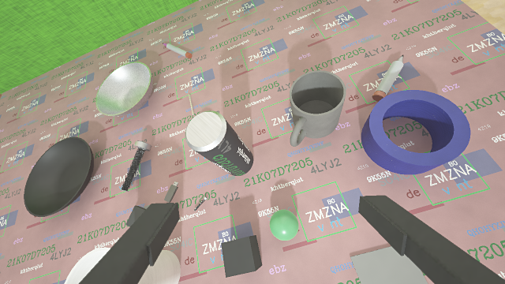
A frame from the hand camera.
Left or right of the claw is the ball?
right
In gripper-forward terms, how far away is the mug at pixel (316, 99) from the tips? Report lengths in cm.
around 26.1 cm
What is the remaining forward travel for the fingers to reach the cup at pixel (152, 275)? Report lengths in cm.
around 11.0 cm
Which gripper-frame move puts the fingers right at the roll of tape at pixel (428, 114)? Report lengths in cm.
right 23.9 cm; up 3.4 cm; forward 17.7 cm
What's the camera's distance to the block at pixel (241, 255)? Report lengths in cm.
around 25.8 cm
